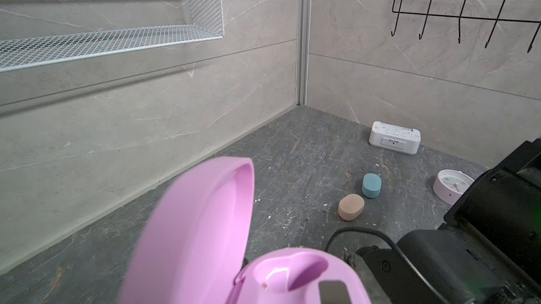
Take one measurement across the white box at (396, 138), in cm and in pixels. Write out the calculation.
Actual span: about 13.5 cm
Edges: (371, 133), (419, 143)
Span in the image = sqrt((419 - 371)^2 + (143 - 133)^2) = 49 px
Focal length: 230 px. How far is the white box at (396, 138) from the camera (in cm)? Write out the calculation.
Distance = focal length * actual span / span in the image = 230 * 13.5 / 49 = 63.4 cm
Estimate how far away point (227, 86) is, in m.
0.645
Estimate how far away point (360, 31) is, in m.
0.744
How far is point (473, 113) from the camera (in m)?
0.657
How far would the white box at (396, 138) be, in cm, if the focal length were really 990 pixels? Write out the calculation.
Distance = focal length * actual span / span in the image = 990 * 13.5 / 49 = 272.8 cm
